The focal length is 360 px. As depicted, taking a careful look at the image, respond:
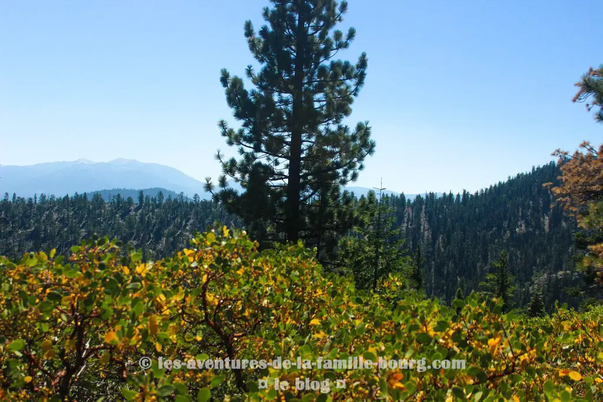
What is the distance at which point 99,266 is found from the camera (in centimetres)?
182

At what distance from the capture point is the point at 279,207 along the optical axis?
1278 cm

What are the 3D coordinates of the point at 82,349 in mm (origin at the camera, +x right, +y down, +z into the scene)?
(-1254, 854, 2066)

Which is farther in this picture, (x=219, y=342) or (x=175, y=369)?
(x=219, y=342)

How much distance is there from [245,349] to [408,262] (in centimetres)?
1788

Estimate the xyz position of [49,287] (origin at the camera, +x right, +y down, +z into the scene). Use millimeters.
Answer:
(-1491, 511, 2131)

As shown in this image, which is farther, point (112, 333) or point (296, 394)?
point (296, 394)

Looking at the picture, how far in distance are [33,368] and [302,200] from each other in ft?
37.2

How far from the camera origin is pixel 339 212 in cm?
1313

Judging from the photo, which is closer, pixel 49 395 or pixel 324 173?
pixel 49 395

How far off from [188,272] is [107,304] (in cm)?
101

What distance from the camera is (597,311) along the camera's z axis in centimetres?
706

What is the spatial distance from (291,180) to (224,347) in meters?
10.3

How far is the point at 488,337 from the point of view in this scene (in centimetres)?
203

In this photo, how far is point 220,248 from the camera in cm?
256

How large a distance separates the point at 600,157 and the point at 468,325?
475 inches

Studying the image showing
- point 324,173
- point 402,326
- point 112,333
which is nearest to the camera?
point 112,333

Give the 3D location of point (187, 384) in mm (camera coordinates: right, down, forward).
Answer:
(-678, 1090, 2146)

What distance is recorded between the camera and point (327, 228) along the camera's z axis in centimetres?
1303

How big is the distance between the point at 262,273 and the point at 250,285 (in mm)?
151

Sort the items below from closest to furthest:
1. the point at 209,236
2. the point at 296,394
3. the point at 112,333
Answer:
the point at 112,333, the point at 296,394, the point at 209,236

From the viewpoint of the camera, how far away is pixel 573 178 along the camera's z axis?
11.9 m

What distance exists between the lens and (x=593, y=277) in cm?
2061
